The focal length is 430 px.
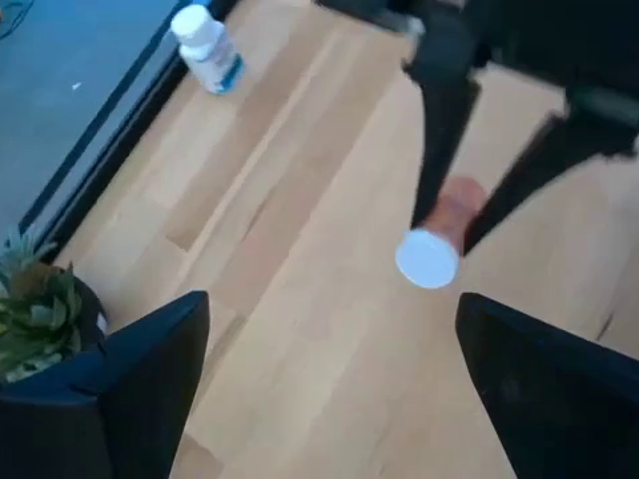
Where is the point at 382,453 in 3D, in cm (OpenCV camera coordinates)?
(4.5, 15.4, 31.1)

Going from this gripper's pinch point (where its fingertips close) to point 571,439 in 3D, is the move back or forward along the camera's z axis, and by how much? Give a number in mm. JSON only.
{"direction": "back", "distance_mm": 40}

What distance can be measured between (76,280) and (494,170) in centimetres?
37.7

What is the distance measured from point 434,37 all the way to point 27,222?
1.97m

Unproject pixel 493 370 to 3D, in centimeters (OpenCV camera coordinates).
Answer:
(3.6, 2.7, 9.1)

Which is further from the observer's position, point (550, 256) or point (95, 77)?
point (95, 77)

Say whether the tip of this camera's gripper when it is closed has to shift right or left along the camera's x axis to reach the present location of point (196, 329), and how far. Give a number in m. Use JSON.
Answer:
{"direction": "left", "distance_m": 0.031}

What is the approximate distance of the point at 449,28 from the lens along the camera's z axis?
0.17m

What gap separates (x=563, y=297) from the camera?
32.2 cm

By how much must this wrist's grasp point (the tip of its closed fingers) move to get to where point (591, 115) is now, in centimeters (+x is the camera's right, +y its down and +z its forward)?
(9.7, -6.6, 5.6)

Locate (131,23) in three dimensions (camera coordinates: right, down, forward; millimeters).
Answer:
(-912, -1047, 2024)

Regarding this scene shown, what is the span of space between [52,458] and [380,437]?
0.990ft

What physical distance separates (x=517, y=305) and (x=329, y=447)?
0.576ft

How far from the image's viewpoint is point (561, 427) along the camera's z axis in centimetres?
7.2

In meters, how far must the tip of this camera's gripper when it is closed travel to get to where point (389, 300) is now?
0.25

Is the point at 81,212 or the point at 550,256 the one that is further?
the point at 81,212

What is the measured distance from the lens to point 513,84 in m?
0.40

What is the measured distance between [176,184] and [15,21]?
2.68 metres

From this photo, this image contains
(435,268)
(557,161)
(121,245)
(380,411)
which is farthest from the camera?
(121,245)

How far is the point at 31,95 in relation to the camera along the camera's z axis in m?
2.02

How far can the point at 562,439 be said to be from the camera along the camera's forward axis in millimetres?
72

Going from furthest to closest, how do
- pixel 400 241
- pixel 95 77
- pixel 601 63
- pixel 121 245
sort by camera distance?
pixel 95 77
pixel 121 245
pixel 400 241
pixel 601 63

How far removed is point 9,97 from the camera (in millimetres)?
2052

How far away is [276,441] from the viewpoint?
1.086 ft

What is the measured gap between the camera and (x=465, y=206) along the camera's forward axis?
0.21 m

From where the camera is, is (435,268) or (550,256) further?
(550,256)
